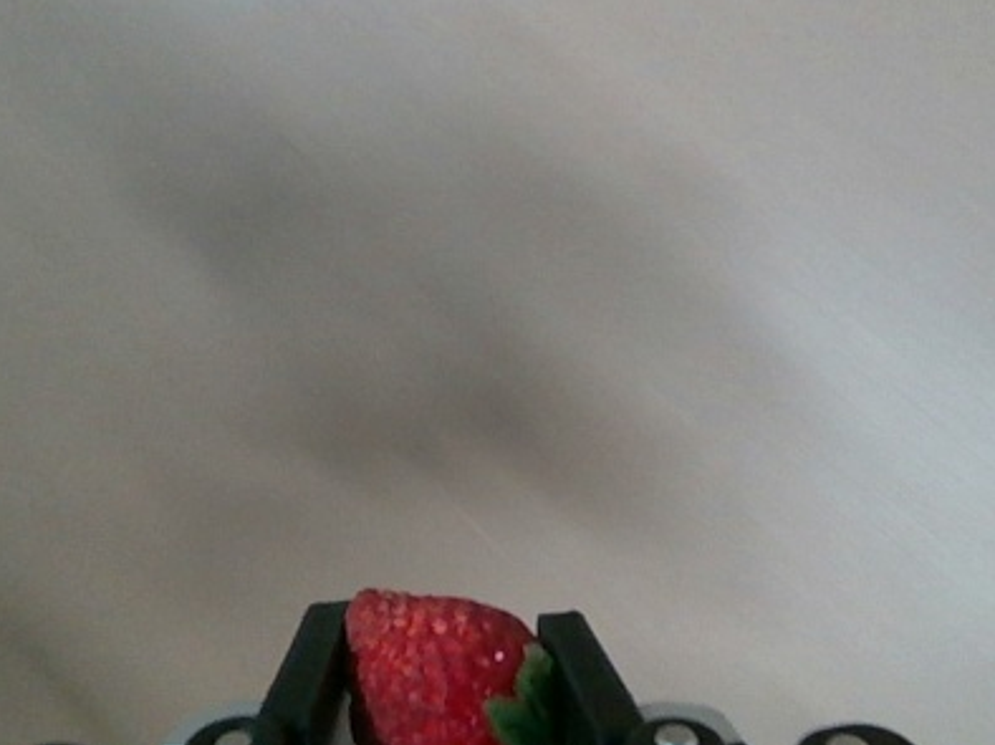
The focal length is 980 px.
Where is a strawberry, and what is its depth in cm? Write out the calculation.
Pixel: (448, 670)
Endpoints: (352, 717), (549, 717)
Apparent size = 549 - 352 = 197 px
Physical size ≈ 2.8 cm
Depth = focal length × physical size / apparent size = 980 × 2.8 / 197 = 13.9 cm
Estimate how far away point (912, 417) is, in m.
0.22
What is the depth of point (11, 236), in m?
0.25
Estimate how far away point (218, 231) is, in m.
0.24
